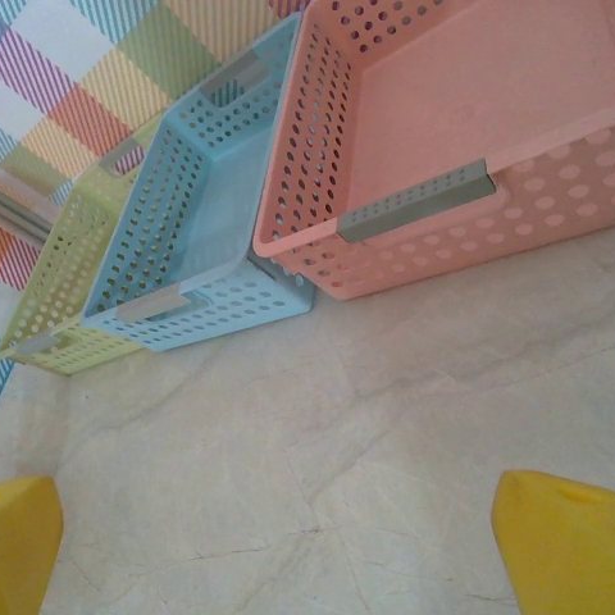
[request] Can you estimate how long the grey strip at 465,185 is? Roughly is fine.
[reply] 8 cm.
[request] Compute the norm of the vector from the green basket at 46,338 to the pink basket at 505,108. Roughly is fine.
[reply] 45 cm.
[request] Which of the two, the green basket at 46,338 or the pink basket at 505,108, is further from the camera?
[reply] The green basket.
